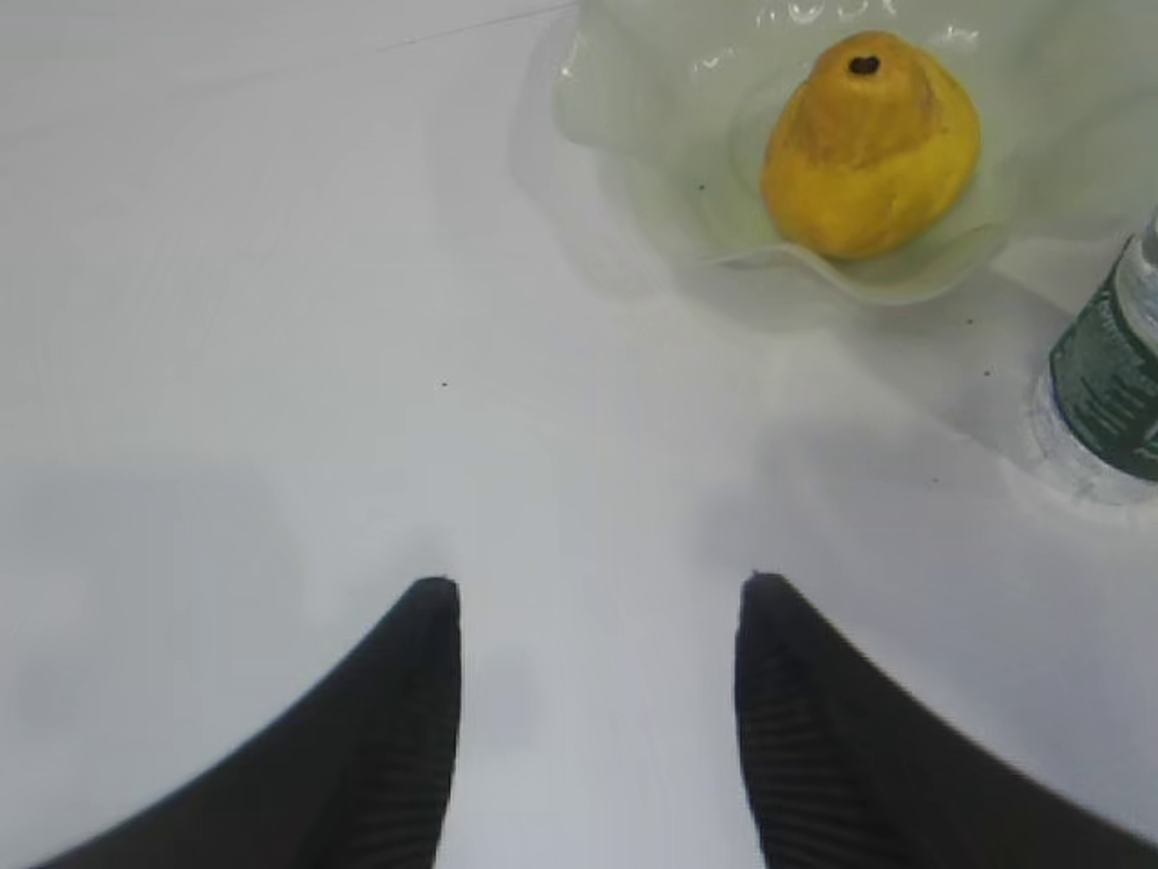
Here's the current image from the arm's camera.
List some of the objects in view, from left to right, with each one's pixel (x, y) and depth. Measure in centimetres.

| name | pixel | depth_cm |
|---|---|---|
| pale green bowl | [684, 96] | 37.8 |
| yellow pear | [880, 140] | 28.3 |

